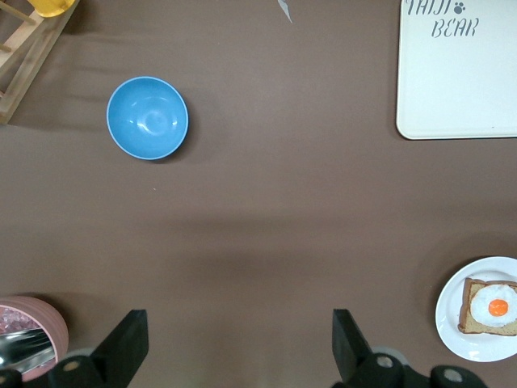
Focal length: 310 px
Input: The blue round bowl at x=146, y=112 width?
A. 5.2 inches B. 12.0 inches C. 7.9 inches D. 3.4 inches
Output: A.
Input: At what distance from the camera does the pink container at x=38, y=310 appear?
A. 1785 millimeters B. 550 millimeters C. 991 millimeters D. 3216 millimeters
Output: B.
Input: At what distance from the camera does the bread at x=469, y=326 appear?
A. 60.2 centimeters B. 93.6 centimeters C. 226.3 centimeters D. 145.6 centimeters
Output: A.
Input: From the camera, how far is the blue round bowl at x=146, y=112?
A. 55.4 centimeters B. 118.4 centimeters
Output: A.
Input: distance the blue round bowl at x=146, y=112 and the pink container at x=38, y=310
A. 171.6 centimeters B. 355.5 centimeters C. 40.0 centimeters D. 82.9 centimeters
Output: C.
